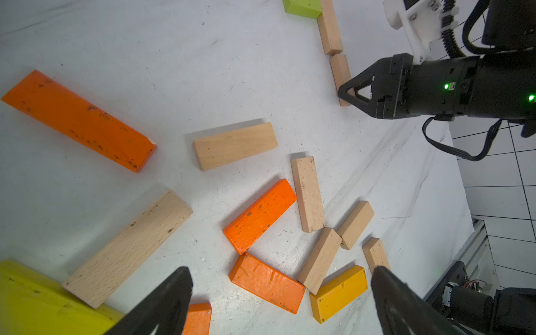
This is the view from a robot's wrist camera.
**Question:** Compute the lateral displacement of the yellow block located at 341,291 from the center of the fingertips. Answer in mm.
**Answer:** 86 millimetres to the right to line up with the yellow block located at 341,291.

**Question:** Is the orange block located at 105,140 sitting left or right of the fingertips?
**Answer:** It's left for the orange block located at 105,140.

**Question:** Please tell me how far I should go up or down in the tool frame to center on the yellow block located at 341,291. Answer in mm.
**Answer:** The up/down offset of the yellow block located at 341,291 from the tool axis, in the tool frame, is 158 millimetres down.

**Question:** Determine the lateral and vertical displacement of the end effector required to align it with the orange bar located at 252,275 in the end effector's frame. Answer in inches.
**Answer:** In the gripper frame, pointing the fingers straight at the orange bar located at 252,275 calls for a shift of 0.9 inches to the left and 3.6 inches down.

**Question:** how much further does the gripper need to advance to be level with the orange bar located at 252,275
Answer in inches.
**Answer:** Looks like 2.5 inches.

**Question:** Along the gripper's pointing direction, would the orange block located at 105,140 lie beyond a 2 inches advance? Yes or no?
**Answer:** Yes

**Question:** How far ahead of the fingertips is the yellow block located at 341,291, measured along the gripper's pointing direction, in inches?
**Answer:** Around 3.5 inches forward.

